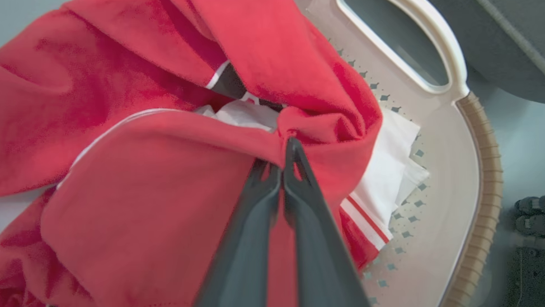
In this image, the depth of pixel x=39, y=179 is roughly 0.139 m.
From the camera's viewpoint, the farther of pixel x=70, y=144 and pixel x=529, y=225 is pixel x=529, y=225.
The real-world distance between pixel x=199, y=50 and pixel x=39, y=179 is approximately 0.106 m.
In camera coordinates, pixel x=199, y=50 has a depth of 0.134 m.
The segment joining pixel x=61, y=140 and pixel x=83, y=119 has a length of 0.015 m.
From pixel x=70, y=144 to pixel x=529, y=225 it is 0.318 m.
